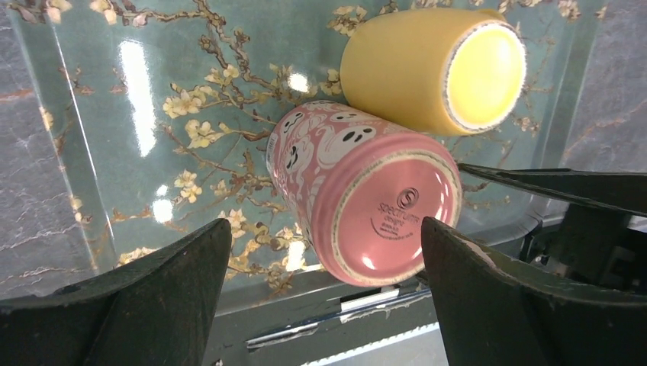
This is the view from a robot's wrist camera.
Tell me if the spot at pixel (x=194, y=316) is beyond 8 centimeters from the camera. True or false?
true
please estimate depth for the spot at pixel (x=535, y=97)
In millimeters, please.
Approximately 330 millimeters.
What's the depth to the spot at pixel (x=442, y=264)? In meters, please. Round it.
Roughly 0.12 meters.
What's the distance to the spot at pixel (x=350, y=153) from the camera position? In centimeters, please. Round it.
It's 15 centimeters away.
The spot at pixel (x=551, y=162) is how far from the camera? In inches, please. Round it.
14 inches.
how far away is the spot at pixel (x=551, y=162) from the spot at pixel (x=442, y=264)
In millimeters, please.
approx 325 millimeters
